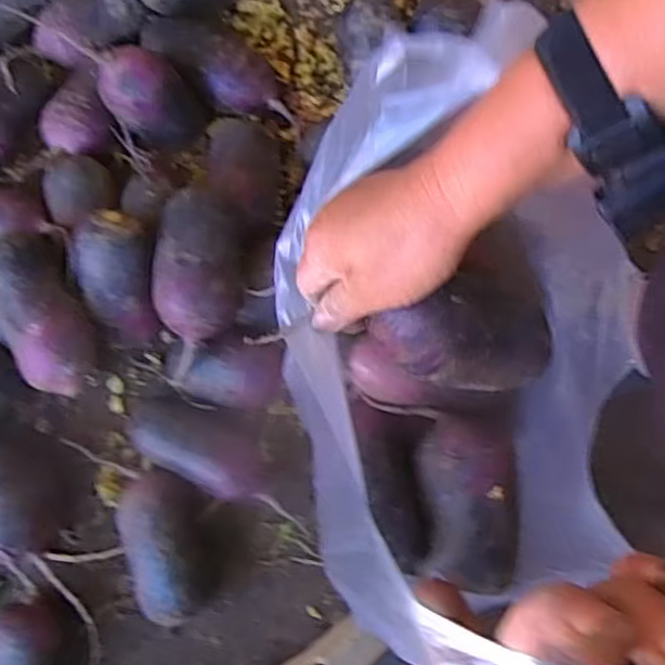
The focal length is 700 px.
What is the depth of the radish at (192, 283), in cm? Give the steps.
Opposite edges: (183, 188), (183, 380)
Real size: about 15.2 cm
Size in pixels = 380 - 188 = 192 px
Distance = focal length * real size / size in pixels = 700 * 15.2 / 192 = 55.4 cm
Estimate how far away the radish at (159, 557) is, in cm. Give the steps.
Opposite edges: (162, 469), (158, 625)
Real size: about 12.7 cm
Size in pixels = sqrt((162 - 158)^2 + (625 - 469)^2) = 156 px
Distance = focal length * real size / size in pixels = 700 * 12.7 / 156 = 57.0 cm
